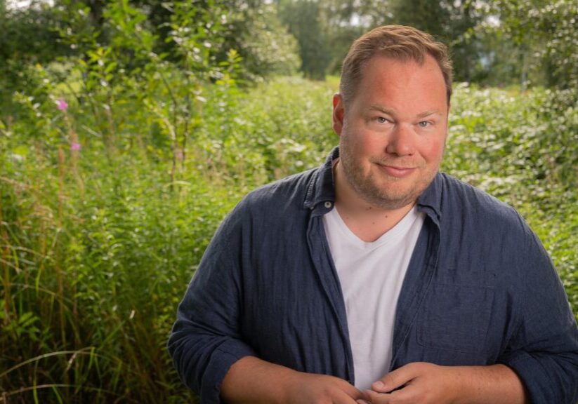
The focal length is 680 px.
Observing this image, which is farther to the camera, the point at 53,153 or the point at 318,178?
the point at 53,153

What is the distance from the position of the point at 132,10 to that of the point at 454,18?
86.7ft

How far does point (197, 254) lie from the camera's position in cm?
348

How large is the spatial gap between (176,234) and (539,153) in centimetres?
385

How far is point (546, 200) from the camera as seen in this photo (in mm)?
4730

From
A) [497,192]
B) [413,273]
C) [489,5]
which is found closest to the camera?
[413,273]

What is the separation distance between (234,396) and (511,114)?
7519mm

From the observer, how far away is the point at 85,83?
5852 mm

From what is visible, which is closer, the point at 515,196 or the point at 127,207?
the point at 127,207

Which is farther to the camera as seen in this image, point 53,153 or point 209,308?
point 53,153

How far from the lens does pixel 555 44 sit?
6113 mm

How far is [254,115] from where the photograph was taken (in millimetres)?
8359

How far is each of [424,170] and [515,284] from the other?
363 millimetres

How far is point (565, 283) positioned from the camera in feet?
9.41

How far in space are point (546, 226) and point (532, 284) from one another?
2379 mm

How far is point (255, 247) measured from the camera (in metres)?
1.75

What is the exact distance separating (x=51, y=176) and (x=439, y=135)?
3622 millimetres

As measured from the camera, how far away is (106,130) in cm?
584

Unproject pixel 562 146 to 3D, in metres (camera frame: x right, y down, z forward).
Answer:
(2.32, -0.47, 5.79)

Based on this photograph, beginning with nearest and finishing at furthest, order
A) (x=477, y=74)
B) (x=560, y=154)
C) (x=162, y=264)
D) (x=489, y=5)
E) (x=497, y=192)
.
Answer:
(x=162, y=264) → (x=497, y=192) → (x=560, y=154) → (x=489, y=5) → (x=477, y=74)

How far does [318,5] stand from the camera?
39.3 metres

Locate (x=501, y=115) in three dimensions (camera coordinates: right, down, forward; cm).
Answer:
(257, -105, 827)

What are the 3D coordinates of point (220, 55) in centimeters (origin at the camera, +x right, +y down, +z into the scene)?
(-155, -330, 1544)
